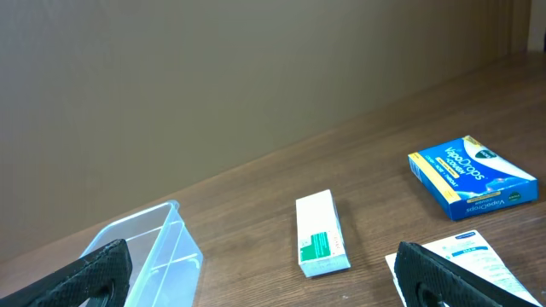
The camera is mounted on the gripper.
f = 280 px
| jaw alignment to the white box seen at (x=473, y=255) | right by 0.159 meters, down by 0.092 meters |
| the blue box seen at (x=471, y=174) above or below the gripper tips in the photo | above |
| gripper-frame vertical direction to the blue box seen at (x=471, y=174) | down |
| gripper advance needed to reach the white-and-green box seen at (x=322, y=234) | 0.181 meters |
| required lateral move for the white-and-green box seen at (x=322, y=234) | right |
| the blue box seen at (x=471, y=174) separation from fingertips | 0.307 meters |
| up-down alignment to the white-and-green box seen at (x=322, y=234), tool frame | down by 0.148 meters |
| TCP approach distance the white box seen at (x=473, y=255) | 0.092 meters |
